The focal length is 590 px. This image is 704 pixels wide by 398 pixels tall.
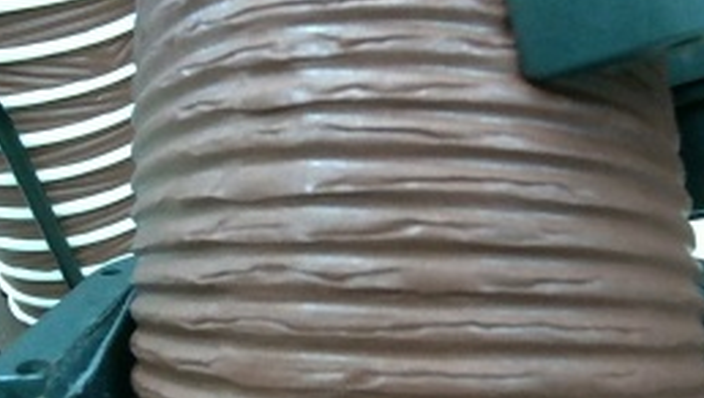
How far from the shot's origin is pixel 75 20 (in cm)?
18.9

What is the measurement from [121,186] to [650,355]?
0.653 feet

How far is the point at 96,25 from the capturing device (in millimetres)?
195

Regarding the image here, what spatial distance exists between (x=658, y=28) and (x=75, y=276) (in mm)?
215

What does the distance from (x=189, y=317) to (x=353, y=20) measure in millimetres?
32

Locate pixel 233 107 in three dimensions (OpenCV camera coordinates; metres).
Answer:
(-0.011, -0.008, 0.055)

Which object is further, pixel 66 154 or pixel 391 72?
pixel 66 154

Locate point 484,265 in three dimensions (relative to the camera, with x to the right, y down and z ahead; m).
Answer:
(0.011, 0.006, 0.049)

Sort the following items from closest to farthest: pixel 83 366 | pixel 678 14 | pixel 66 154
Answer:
pixel 678 14 < pixel 83 366 < pixel 66 154

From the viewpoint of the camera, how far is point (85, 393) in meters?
0.07

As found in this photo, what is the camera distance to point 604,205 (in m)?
0.05

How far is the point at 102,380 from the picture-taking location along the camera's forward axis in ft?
0.22

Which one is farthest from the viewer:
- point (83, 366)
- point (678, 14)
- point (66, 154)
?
point (66, 154)

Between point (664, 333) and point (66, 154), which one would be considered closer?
point (664, 333)

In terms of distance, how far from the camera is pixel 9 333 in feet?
0.80

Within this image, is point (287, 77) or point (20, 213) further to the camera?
point (20, 213)

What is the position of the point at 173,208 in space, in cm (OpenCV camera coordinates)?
(-1.8, 0.1, 6.1)

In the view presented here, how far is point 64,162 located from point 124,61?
40mm

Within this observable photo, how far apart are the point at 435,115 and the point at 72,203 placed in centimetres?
19.0

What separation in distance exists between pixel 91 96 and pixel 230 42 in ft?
0.54

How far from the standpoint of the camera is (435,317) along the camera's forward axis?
0.159ft

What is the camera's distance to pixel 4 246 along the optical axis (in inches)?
8.60

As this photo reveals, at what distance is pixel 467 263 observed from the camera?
0.05 m
